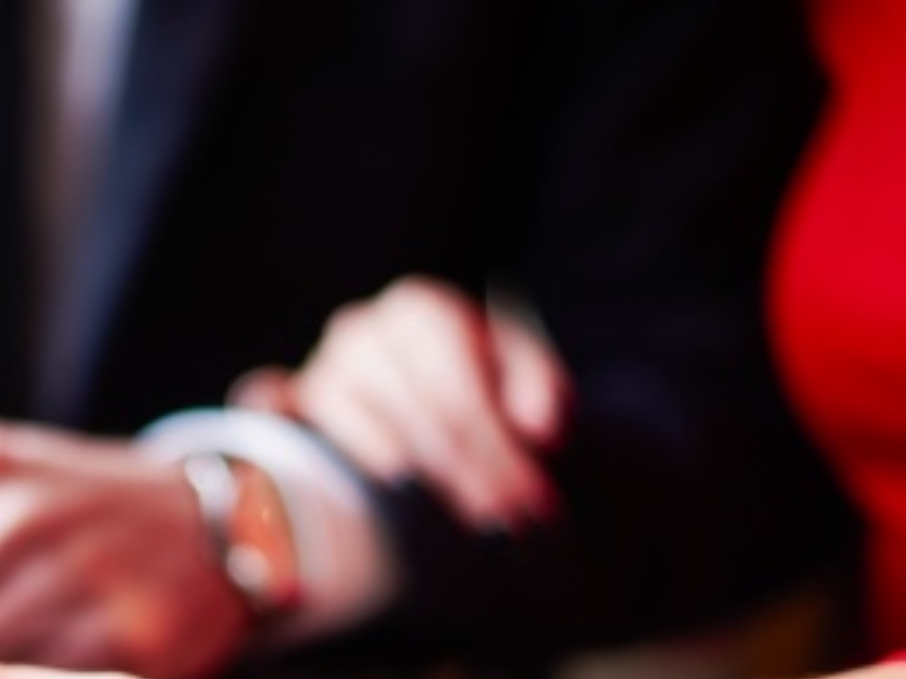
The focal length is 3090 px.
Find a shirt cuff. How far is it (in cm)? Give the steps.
Pixel: (309, 512)
Endpoints: (215, 411), (379, 610)
Size in pixels = sqrt((379 - 215)**2 + (610 - 411)**2) = 258 px
Real size ~ 7.2 cm
Depth = focal length * real size / size in pixels = 3090 * 7.2 / 258 = 86.2 cm
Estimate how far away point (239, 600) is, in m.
0.828
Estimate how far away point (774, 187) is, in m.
0.959
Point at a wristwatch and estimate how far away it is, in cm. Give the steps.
Pixel: (246, 530)
Endpoints: (211, 453), (285, 610)
Size in pixels = sqrt((285 - 211)**2 + (610 - 453)**2) = 174 px
Real size ~ 4.8 cm
Depth = focal length * real size / size in pixels = 3090 * 4.8 / 174 = 85.2 cm
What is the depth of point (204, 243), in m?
1.041
